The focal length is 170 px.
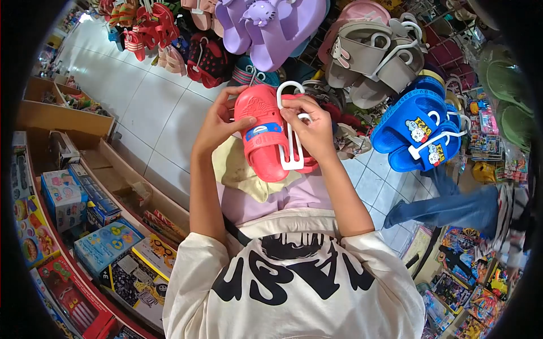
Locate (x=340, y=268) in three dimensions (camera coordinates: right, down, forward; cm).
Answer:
(9.1, 13.2, 20.9)

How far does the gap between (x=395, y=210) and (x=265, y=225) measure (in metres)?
1.12

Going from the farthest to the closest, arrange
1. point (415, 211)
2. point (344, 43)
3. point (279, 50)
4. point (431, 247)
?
point (431, 247)
point (415, 211)
point (279, 50)
point (344, 43)

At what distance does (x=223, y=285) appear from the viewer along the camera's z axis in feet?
0.64

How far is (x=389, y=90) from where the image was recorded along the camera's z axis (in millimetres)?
294

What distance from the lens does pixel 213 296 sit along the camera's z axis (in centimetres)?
17.6

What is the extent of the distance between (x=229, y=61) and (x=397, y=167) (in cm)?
69.0

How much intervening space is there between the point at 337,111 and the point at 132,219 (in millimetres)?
813

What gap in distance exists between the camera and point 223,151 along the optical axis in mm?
378

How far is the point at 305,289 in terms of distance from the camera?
0.19 m

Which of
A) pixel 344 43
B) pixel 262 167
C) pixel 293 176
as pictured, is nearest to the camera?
pixel 344 43

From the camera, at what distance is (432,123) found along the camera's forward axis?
226 millimetres

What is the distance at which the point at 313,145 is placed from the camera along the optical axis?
0.862 feet

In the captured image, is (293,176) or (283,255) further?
(293,176)

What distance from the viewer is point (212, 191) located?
31.0cm

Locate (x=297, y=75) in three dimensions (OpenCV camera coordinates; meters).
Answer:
(0.090, -0.418, 0.642)

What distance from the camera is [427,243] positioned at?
3.700 ft

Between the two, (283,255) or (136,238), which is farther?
(136,238)

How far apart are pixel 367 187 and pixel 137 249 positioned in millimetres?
1216

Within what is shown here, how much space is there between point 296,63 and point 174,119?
70.9 cm

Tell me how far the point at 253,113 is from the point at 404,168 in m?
0.39

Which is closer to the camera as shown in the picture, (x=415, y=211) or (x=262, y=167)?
(x=262, y=167)

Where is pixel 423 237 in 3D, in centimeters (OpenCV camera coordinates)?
(140.4, 59.4, 112.0)
